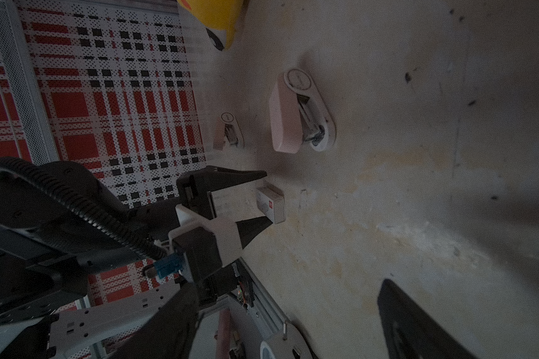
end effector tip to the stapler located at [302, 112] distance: 12.0 centimetres
